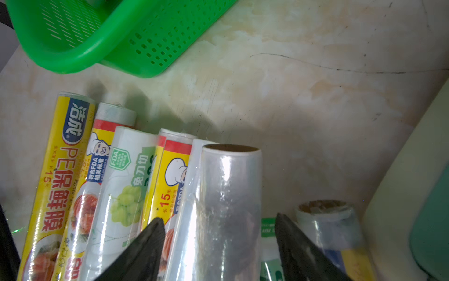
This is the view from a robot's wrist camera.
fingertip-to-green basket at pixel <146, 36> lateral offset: 67 millimetres to the left
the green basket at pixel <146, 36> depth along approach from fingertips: 100 millimetres
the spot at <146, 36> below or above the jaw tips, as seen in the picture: above
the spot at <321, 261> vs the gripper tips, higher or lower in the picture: lower
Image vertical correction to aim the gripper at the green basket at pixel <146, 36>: up
